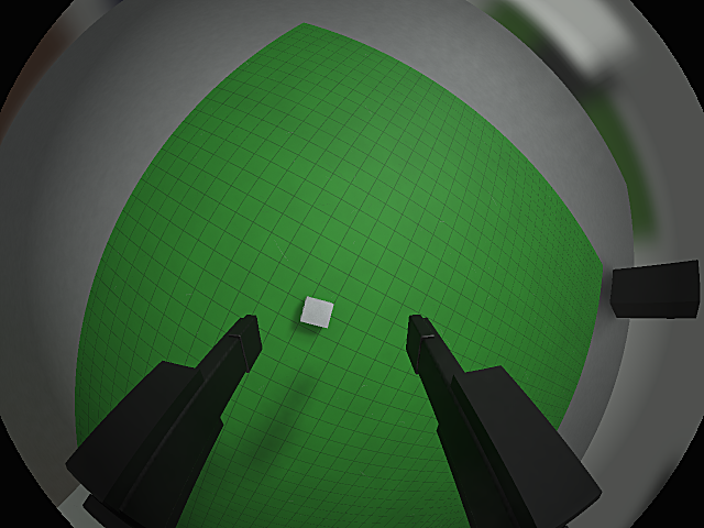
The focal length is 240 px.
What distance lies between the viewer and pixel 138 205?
7.76 inches

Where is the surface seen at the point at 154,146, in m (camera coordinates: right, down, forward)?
(-0.931, -0.552, 0.754)

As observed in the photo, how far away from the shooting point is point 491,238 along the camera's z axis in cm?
29.4

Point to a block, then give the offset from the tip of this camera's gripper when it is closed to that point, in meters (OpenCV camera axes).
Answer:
(317, 311), offset (-0.020, 0.003, 0.083)

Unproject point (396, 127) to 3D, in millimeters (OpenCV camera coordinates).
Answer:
(59, -182, 277)

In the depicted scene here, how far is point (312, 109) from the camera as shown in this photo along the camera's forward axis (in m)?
0.254

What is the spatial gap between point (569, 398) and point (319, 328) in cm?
62.1

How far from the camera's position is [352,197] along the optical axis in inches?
10.01

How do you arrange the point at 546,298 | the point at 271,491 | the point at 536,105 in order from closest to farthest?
the point at 271,491
the point at 546,298
the point at 536,105

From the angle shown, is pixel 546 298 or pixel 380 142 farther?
pixel 546 298

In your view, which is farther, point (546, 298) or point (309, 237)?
point (546, 298)

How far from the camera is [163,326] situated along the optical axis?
0.196 metres

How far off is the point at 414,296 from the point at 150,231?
313mm

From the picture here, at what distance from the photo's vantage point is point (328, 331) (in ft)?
0.775

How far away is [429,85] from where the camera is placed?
303 mm

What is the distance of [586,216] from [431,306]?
2.505 m

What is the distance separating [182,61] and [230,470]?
1.822 m

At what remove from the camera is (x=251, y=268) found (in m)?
0.225
